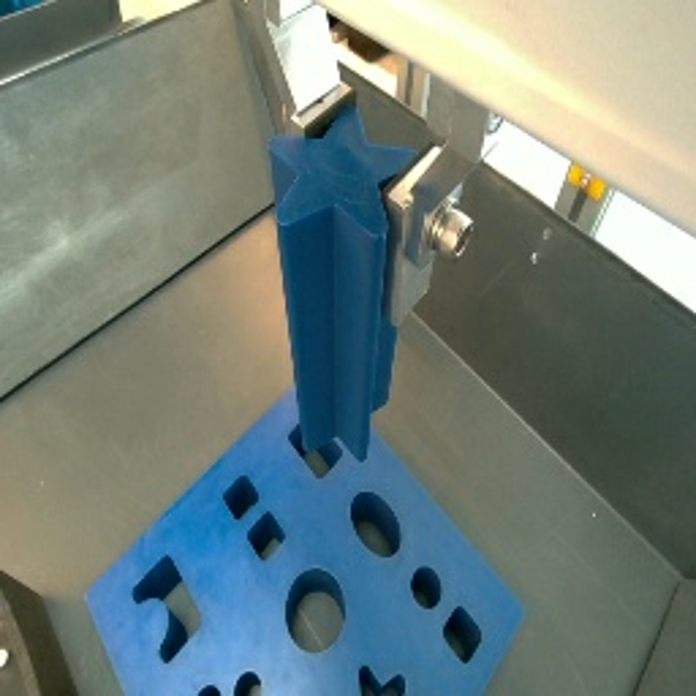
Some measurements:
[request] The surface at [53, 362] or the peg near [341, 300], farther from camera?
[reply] The surface at [53, 362] lies farther out.
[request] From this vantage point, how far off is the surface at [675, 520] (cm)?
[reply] The surface at [675, 520] sits about 35.5 cm away.
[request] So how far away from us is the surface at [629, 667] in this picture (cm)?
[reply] Around 33.4 cm.
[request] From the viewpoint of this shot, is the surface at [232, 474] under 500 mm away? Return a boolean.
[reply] true
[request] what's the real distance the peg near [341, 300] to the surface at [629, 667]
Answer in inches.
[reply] It comes to 14.5 in.
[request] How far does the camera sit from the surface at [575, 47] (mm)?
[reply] About 63 mm from the camera.
